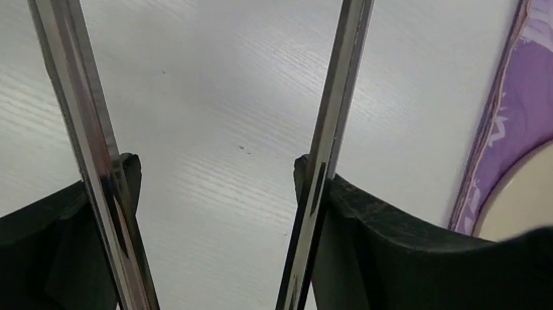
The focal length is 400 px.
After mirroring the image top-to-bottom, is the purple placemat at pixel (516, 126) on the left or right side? right
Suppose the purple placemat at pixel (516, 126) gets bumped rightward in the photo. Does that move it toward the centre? no
